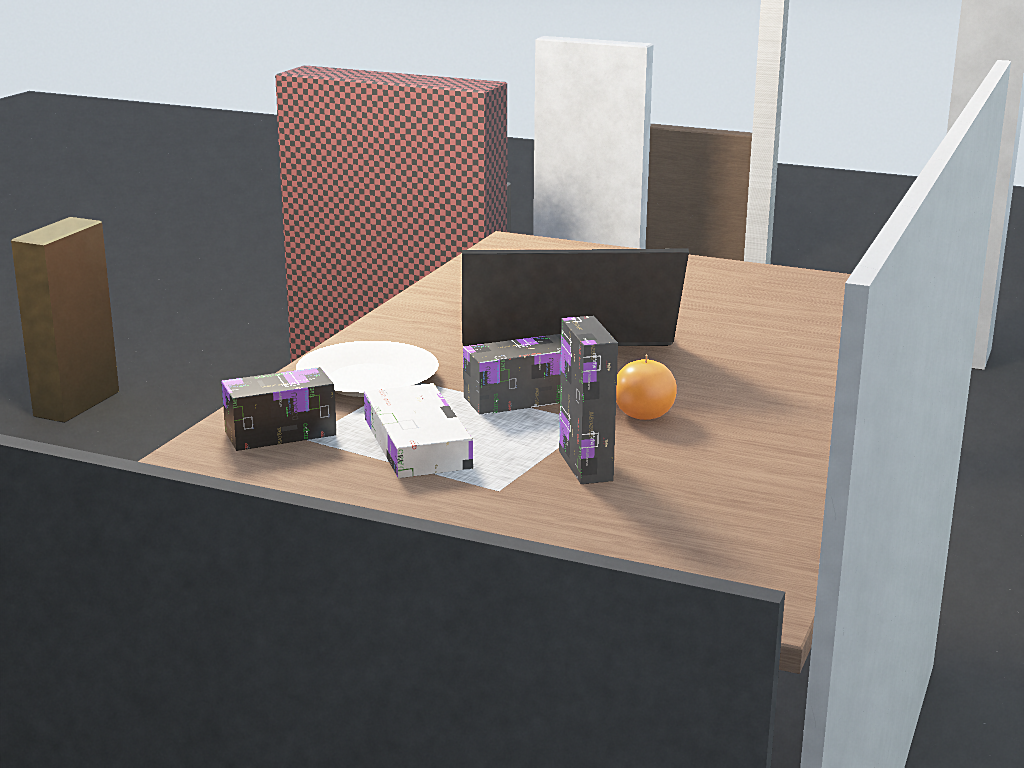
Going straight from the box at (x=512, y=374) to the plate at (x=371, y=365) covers twenty-five centimetres.
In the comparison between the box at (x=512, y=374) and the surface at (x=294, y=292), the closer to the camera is the box at (x=512, y=374).
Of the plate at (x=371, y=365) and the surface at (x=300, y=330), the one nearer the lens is the plate at (x=371, y=365).
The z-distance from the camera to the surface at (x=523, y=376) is one hundred eighty-nine centimetres.
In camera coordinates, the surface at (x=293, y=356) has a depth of three hundred ninety-seven centimetres.
